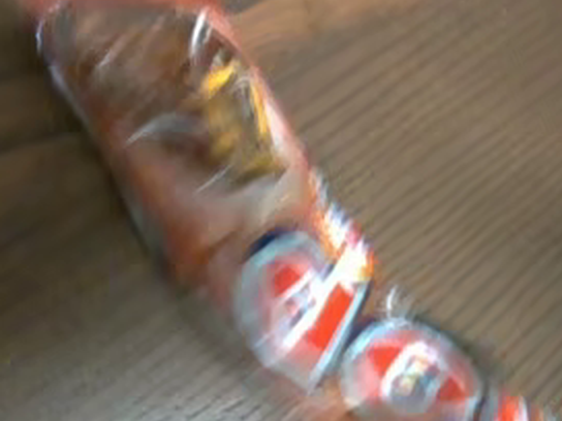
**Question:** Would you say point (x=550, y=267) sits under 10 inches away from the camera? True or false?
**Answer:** True.

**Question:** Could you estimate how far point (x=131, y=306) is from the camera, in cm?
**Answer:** Looks like 15.6 centimetres.

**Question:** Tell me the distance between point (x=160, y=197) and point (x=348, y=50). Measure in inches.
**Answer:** Straight line: 2.8 inches.

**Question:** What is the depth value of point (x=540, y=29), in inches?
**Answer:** Close to 8.5 inches.

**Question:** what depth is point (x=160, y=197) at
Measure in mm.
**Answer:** About 149 millimetres from the camera.

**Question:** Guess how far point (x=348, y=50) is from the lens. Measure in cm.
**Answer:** It's roughly 18.7 centimetres from the lens.

